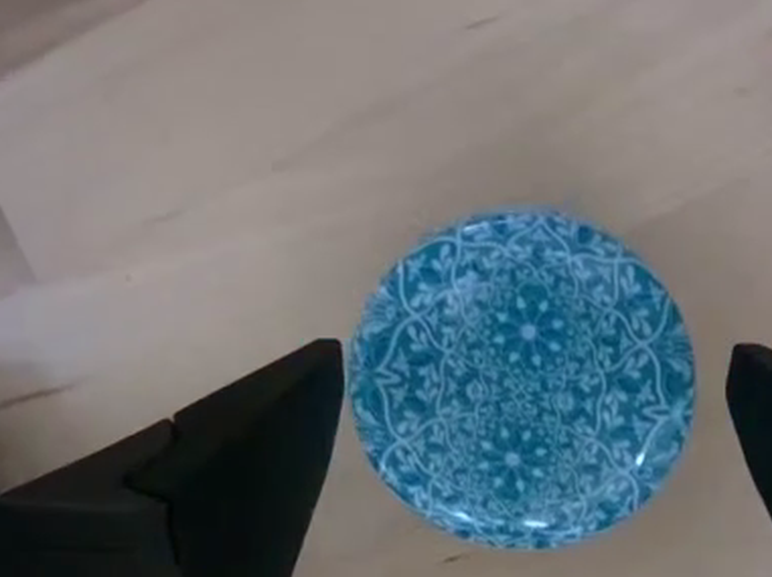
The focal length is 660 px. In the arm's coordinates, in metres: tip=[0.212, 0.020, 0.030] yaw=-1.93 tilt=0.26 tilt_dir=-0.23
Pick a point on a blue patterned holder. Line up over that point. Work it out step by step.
Blue patterned holder: pixel (523, 377)
Spot straight below the gripper: (530, 360)
Gap right in the picture ≈ -0.001 m
Gap up in the picture ≈ -0.004 m
Picture right, in the arm's axes = (cos(yaw), sin(yaw)) = (cos(-1.93), sin(-1.93)) = (-0.352, -0.936)
Picture up, in the arm's axes = (-sin(yaw), cos(yaw)) = (0.936, -0.352)
Move = gap right × picture right + gap up × picture up = -0.001 × (-0.352, -0.936) + (-0.004) × (0.936, -0.352) = (-0.003, 0.002) m
Target = tip + move = (0.212, 0.020) + (-0.003, 0.002) = (0.209, 0.022) m
Length of the move = √((-0.003)² + 0.002²) = 0.004 m
Lined up to begin with (within 0.02 m)? 0.004 < 0.02, so yes
